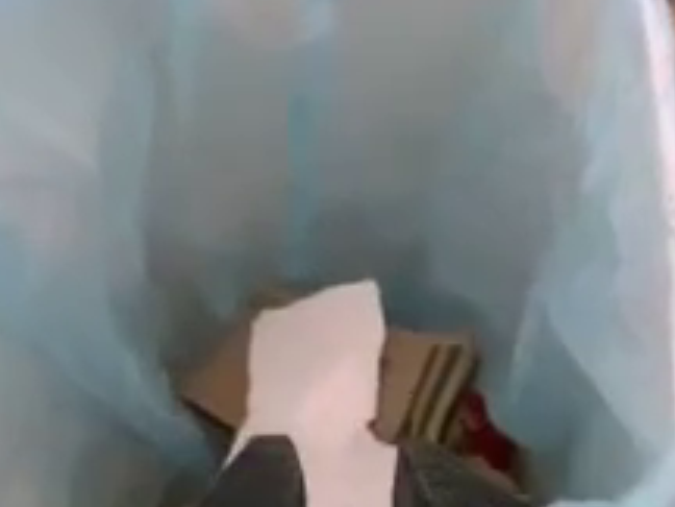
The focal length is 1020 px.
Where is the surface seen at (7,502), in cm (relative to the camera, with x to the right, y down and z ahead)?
(-8.6, 6.5, 25.6)

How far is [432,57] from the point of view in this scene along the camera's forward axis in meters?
0.31

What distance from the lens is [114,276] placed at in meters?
0.28

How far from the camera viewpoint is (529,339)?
0.27 meters

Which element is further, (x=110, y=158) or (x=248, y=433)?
(x=248, y=433)

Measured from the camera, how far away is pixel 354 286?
371mm

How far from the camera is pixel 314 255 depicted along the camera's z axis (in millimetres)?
370

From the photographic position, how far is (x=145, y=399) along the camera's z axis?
306mm

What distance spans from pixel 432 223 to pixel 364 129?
0.04m

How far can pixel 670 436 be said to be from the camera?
6.30 inches

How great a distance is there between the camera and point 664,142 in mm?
200

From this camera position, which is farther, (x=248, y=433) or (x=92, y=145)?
(x=248, y=433)

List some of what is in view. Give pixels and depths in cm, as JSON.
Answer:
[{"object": "white scrap", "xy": [326, 386], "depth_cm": 35.5}, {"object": "pale blue bag", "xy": [201, 57], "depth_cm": 31.0}]

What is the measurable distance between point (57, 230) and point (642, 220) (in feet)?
0.46

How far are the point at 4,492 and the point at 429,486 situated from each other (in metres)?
0.20

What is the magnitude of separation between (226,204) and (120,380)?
82 millimetres

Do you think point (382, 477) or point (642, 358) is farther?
point (382, 477)

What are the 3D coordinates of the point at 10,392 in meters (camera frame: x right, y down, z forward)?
(-0.085, 0.036, 0.257)
